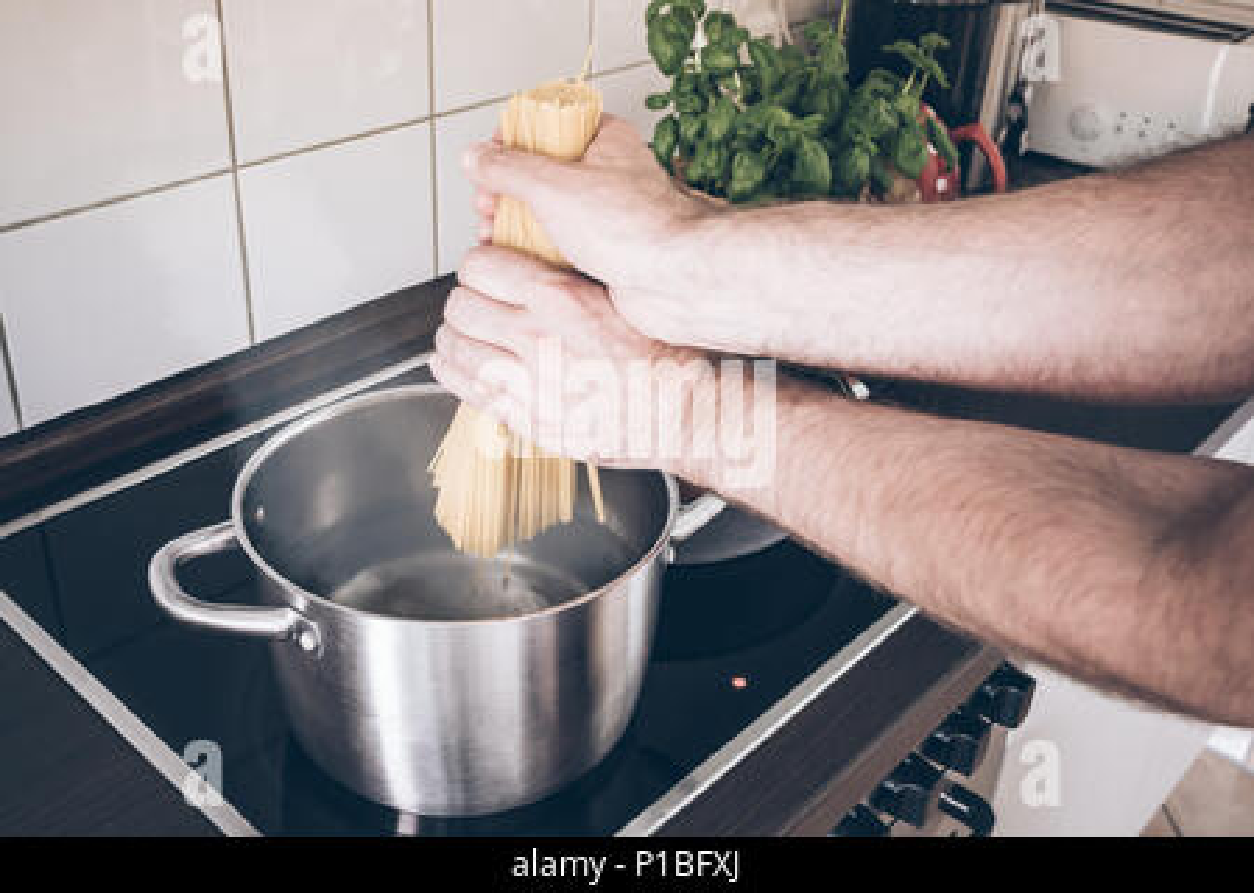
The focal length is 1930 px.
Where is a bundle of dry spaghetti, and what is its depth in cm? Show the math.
Location: (476, 442)
Endpoints: (492, 553), (554, 85)
Apparent size = √((554 − 492)² + (553 − 85)²) = 472 px
Physical size ≈ 26.2 cm
Distance = focal length × physical size / apparent size = 1930 × 26.2 / 472 = 107.1 cm
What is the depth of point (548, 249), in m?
1.035
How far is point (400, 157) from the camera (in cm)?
130.2
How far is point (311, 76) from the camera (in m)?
1.209
